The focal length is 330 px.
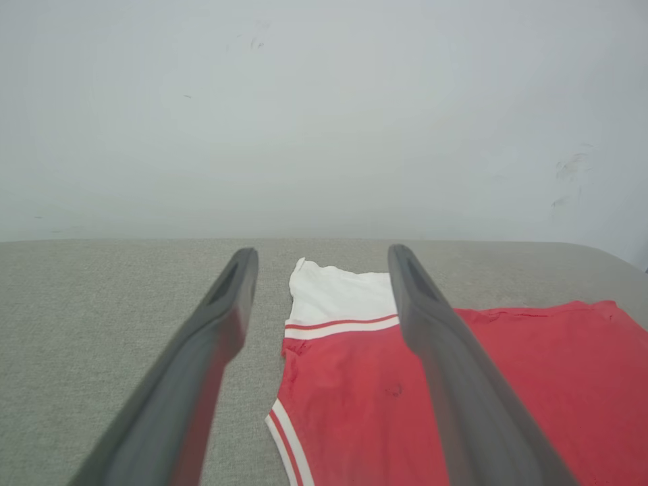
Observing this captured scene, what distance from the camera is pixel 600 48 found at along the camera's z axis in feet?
2.039

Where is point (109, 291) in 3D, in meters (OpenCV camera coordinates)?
(-0.218, 0.049, 0.343)

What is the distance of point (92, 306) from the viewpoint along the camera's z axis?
32.1 centimetres

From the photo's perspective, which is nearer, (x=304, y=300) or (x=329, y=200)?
(x=304, y=300)

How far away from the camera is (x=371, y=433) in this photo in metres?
0.233

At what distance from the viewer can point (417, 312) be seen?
0.078 metres

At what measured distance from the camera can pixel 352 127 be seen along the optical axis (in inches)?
24.15

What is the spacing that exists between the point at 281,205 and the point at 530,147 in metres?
0.561

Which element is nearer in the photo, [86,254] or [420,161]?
[86,254]

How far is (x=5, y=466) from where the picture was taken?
0.196 metres

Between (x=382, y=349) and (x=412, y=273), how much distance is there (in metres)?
0.233

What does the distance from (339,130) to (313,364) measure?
457 millimetres

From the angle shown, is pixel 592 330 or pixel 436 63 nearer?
pixel 592 330

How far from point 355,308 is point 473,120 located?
0.514m

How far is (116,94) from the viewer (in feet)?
1.718

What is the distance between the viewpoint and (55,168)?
1.859ft

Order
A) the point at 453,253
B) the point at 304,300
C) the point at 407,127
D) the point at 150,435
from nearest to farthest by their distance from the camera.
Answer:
the point at 150,435, the point at 304,300, the point at 453,253, the point at 407,127

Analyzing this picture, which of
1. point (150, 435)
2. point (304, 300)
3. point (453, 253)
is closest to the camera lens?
point (150, 435)

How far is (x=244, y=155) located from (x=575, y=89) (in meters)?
0.701

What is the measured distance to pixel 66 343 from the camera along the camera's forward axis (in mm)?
278

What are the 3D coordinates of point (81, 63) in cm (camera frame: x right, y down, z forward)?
(-36.7, -27.1, 49.4)

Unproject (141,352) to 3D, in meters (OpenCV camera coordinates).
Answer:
(-0.150, 0.090, 0.279)

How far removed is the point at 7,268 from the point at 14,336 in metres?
0.132
